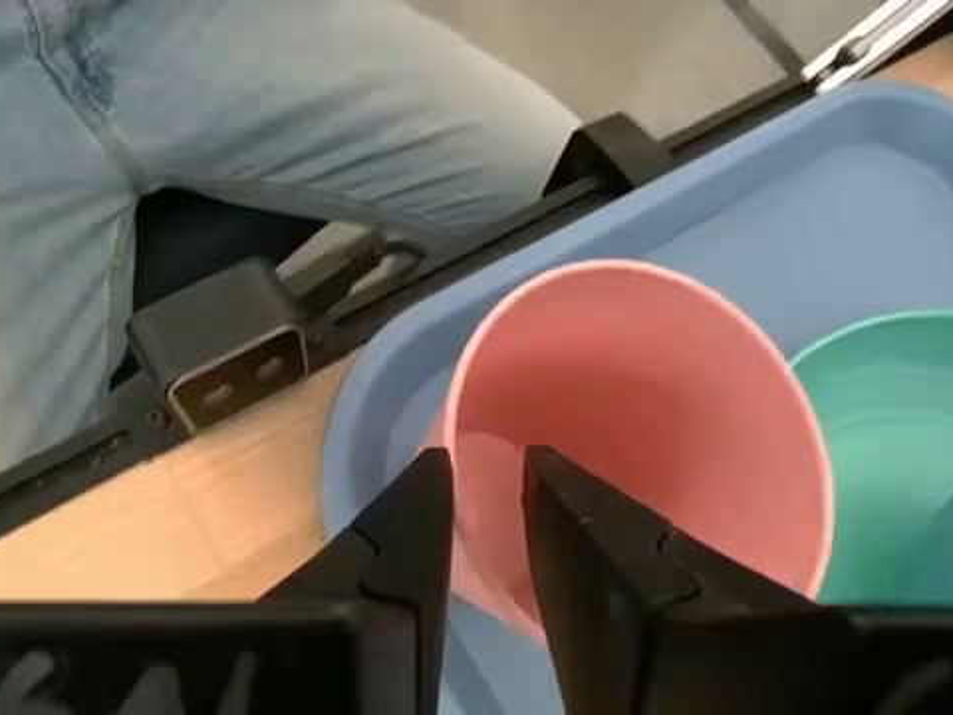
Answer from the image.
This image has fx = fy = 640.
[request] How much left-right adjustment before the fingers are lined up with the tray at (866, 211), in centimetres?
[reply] right: 19.6cm
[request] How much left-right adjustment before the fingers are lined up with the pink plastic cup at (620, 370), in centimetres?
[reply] right: 3.4cm
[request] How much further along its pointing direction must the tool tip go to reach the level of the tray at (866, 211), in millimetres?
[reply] roughly 205mm
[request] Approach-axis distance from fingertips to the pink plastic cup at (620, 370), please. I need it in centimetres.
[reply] roughly 3.8cm
